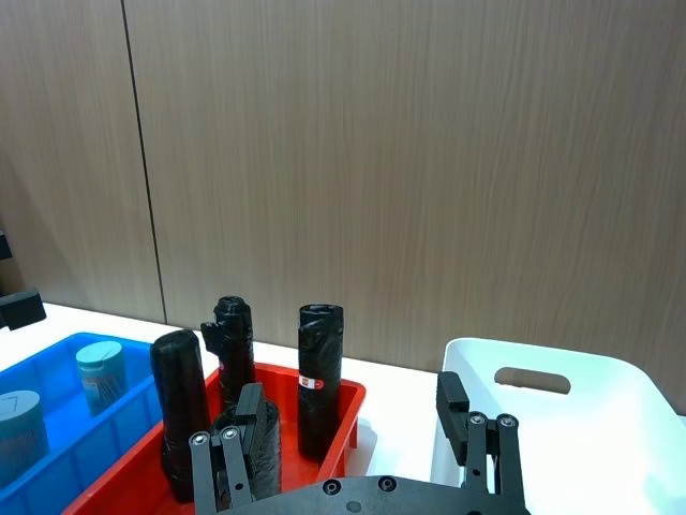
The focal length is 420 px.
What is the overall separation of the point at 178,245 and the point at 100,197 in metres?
0.162

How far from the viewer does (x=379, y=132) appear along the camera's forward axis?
541 millimetres

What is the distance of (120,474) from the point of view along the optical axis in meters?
0.347

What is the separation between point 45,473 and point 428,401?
1.372 ft

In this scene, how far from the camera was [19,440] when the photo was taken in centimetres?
39.2

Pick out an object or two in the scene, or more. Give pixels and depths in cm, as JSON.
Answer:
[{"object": "blue box", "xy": [65, 451], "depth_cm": 36.9}, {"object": "white box", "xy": [600, 417], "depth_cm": 45.0}]

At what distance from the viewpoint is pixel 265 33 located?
21.56 inches

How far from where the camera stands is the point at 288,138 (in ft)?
1.905

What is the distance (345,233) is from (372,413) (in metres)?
0.243

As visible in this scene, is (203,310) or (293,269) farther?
(203,310)

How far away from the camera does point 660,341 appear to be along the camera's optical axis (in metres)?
0.511

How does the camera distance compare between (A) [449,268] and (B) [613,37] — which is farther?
(A) [449,268]

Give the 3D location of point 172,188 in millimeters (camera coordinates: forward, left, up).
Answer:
(661, 265, 110)

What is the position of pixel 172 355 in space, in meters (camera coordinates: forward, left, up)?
(0.355, 0.143, -0.082)

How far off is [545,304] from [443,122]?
0.870 ft

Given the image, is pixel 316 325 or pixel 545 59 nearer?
pixel 316 325

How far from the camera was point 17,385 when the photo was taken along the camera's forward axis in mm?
486

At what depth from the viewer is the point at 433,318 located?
595 mm
